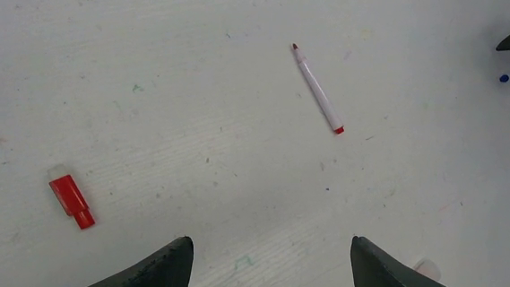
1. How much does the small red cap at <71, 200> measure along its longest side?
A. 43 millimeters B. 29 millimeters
A
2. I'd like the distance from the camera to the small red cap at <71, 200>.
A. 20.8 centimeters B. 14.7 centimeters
A
